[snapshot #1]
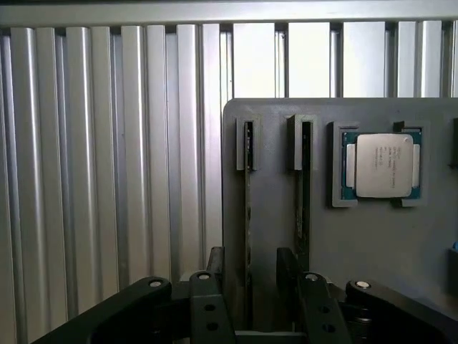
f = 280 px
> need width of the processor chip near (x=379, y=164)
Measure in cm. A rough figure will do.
~4cm
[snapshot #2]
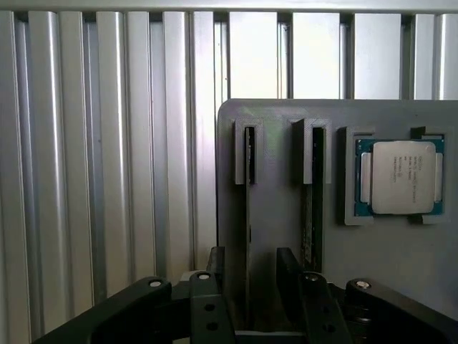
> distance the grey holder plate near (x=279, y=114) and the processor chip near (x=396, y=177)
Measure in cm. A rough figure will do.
~8cm
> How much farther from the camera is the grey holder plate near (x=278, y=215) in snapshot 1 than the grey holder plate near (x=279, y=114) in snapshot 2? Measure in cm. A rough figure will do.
3cm
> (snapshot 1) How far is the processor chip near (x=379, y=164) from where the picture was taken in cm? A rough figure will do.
~18cm
